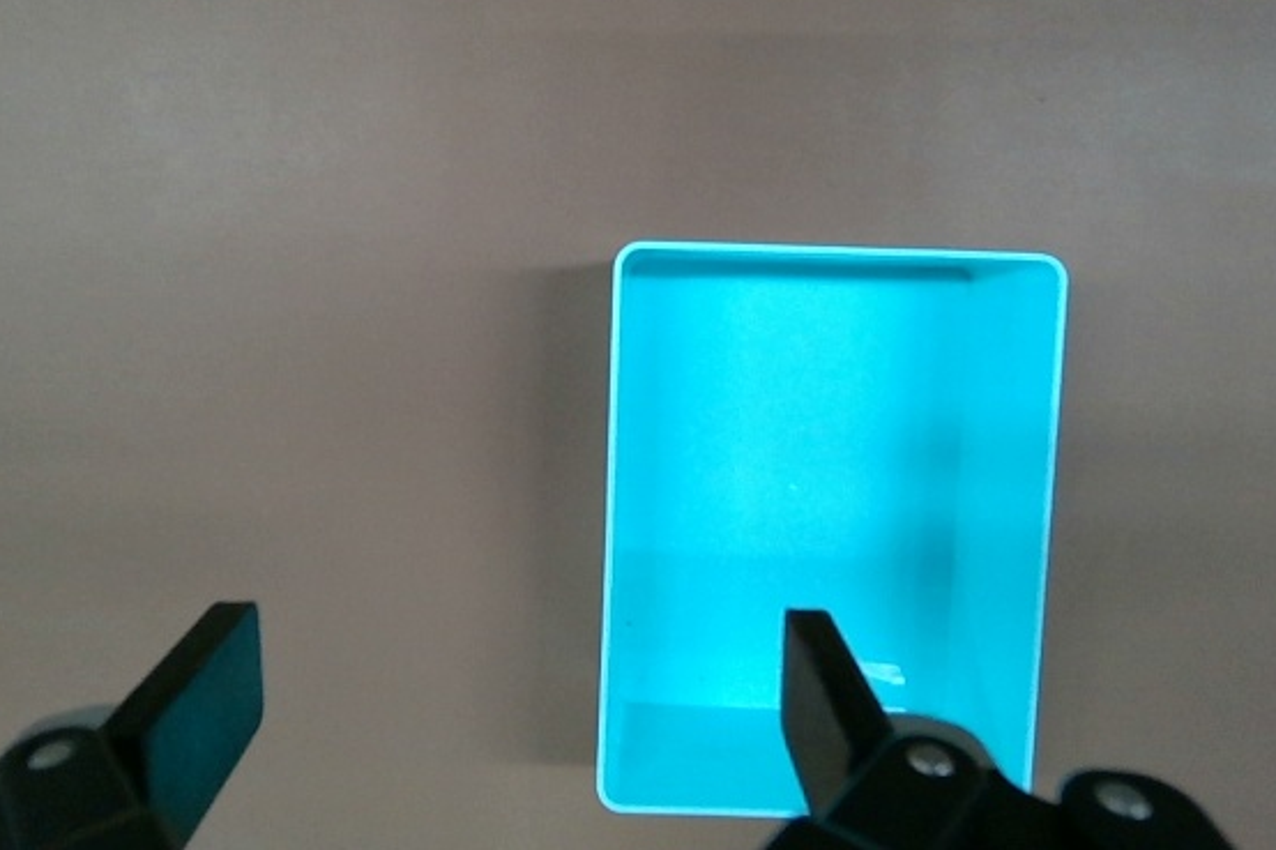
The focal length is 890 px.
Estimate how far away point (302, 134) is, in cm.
57.7
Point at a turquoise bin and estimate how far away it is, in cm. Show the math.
Pixel: (837, 413)
Endpoints: (606, 525), (1045, 540)
Apparent size = sqrt((1045 - 606)^2 + (540 - 525)^2) = 439 px
Physical size: about 26.3 cm
Distance = focal length * physical size / apparent size = 890 * 26.3 / 439 = 53.3 cm
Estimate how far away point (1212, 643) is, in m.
0.58
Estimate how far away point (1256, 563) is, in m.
0.58
